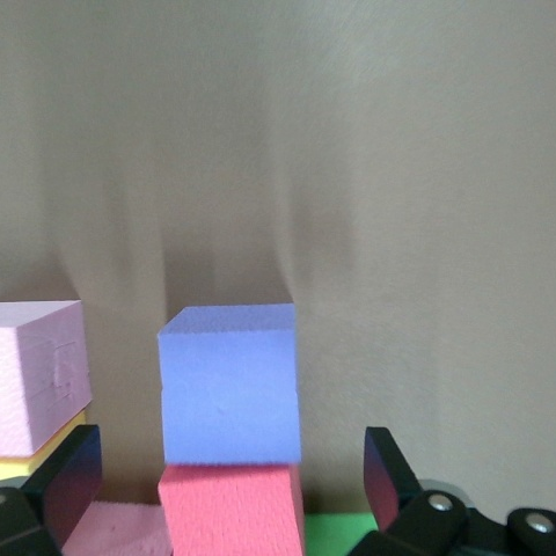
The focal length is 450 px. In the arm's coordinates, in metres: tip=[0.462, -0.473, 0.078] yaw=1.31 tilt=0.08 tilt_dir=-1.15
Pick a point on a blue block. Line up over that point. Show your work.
Blue block: at (227, 358)
Where the gripper would land: (239, 425)
Gap right in the picture ≈ -0.004 m
Gap up in the picture ≈ 0.029 m
Picture right, in the arm's axes = (cos(yaw), sin(yaw)) = (cos(1.31), sin(1.31)) = (0.258, 0.966)
Picture up, in the arm's axes = (-sin(yaw), cos(yaw)) = (-0.966, 0.258)
Move = gap right × picture right + gap up × picture up = -0.004 × (0.258, 0.966) + 0.029 × (-0.966, 0.258) = (-0.029, 0.004) m
New position = tip + move = (0.462, -0.473) + (-0.029, 0.004) = (0.433, -0.469) m
Distance to move = √((-0.029)² + 0.004²) = 0.029 m
Lined up already (within 0.02 m)? 0.029 ≥ 0.02, so no
